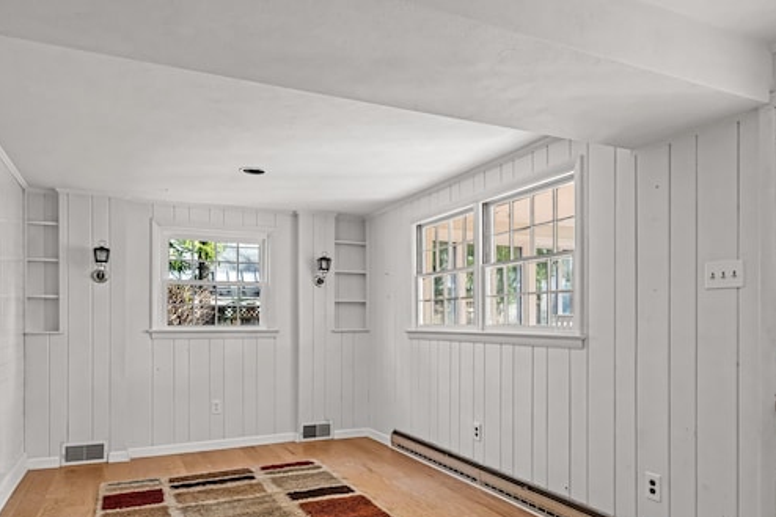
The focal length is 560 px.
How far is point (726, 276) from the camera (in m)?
2.529
